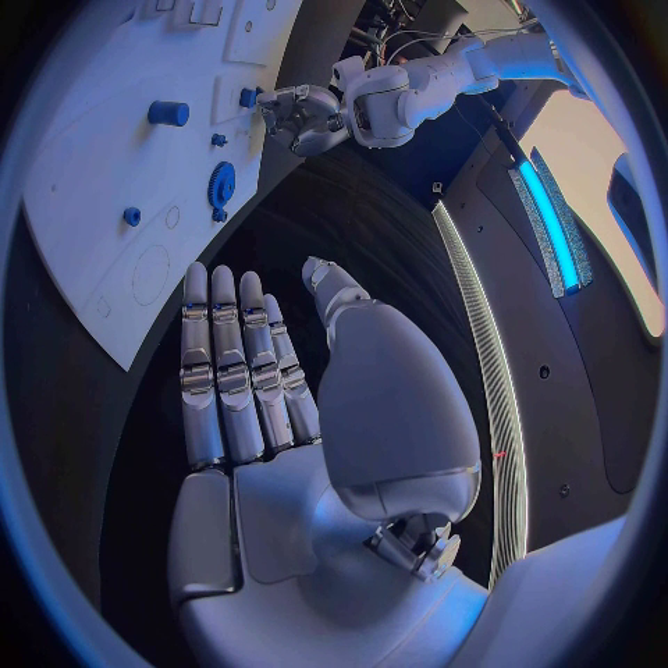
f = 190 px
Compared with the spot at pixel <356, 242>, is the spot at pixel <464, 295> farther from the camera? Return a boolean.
true

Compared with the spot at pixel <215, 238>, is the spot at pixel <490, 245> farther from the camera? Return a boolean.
true

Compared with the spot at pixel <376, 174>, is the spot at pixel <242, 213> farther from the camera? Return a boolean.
false

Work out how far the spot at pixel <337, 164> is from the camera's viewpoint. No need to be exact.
about 6 ft

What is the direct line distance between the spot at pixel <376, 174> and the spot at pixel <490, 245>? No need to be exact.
about 5 ft

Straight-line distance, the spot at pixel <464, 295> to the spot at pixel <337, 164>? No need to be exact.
about 6 ft

